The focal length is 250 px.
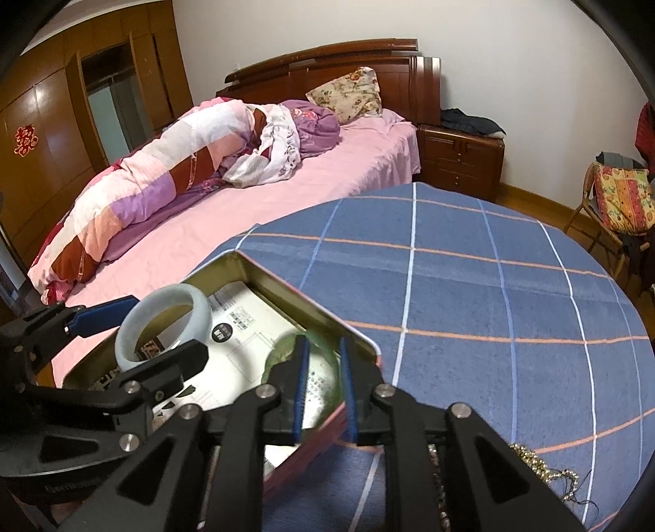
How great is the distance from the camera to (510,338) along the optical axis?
14.9cm

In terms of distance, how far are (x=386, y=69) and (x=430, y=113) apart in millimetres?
404

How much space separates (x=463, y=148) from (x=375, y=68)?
748 mm

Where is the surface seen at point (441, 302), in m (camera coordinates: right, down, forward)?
(0.098, 0.018, 0.183)

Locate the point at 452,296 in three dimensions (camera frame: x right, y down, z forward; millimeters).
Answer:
(109, 14, 185)

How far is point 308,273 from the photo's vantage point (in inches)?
8.94

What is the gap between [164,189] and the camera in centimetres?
64.9

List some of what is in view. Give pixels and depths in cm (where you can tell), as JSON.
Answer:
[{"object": "gold bead chain", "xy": [544, 470]}, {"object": "blurred dark green bangle", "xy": [283, 348]}, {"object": "tin", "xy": [286, 282]}, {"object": "blue plaid cloth", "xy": [491, 286], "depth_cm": 18.3}]

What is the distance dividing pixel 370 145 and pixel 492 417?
1.095 meters

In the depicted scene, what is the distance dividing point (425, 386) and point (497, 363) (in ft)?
0.192

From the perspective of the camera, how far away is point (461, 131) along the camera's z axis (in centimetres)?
110.5

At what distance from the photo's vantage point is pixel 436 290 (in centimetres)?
19.2

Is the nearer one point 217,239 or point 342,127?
point 217,239

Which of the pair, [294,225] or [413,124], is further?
[413,124]

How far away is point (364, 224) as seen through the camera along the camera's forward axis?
26.0 cm

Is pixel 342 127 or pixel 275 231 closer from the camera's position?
pixel 275 231

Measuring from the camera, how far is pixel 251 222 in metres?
0.602

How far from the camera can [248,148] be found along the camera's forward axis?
2.701ft
